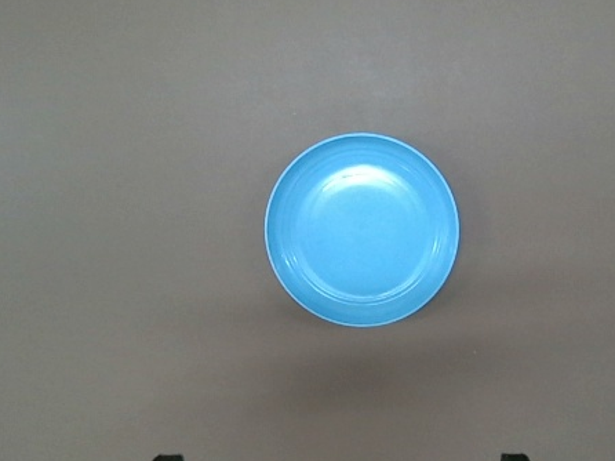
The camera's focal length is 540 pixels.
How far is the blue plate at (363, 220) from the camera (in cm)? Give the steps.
Actual span ≈ 19.7 cm
Edges: (265, 230), (458, 230)
Apparent span = 458 - 265 = 193 px
Depth = focal length · actual span / apparent span = 540 · 19.7 / 193 = 55.1 cm
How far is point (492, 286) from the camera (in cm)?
57.8
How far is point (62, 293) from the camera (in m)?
0.577
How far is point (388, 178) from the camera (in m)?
0.555
